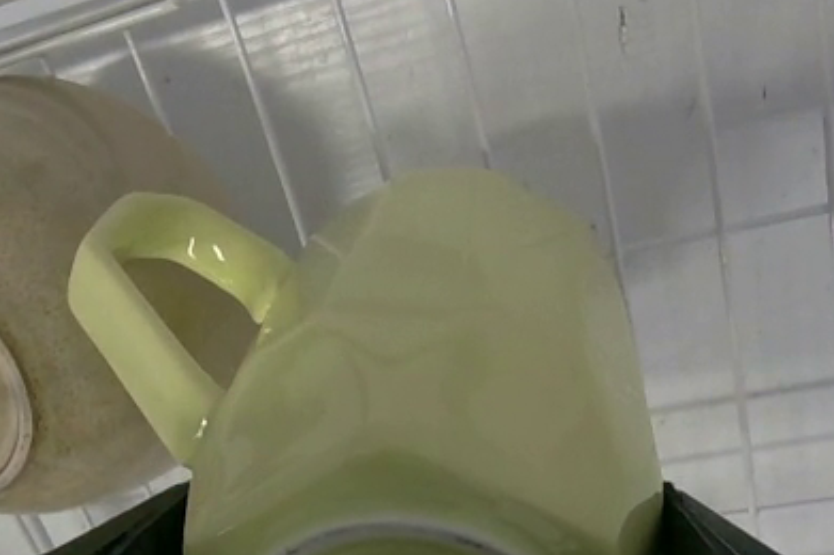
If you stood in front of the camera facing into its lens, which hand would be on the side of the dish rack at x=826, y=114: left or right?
left
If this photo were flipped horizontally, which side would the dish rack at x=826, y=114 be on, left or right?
left
